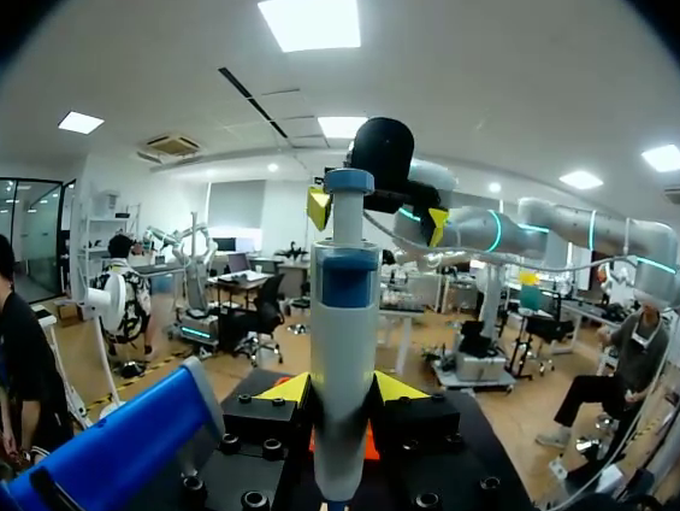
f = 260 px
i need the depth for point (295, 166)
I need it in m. ~4.40 meters
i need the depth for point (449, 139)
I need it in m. ~2.82 meters
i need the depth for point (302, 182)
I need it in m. ~5.28 meters
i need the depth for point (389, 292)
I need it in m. ~1.94 meters
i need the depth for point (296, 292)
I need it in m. ~4.06 meters
